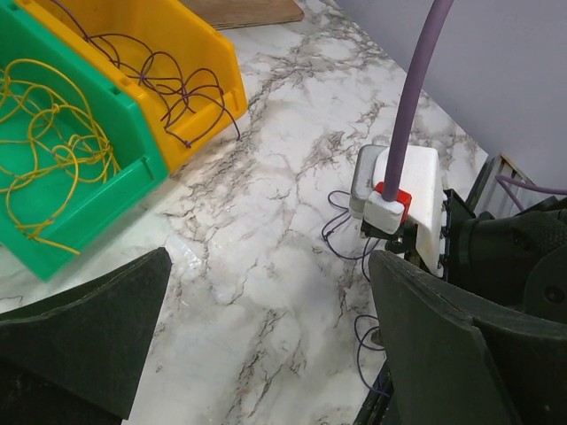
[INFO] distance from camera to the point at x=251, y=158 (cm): 38.7
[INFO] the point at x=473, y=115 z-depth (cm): 67.4
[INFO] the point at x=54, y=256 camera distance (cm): 21.9
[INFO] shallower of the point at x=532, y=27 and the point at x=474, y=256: point at x=474, y=256
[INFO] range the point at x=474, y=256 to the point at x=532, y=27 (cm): 55.7
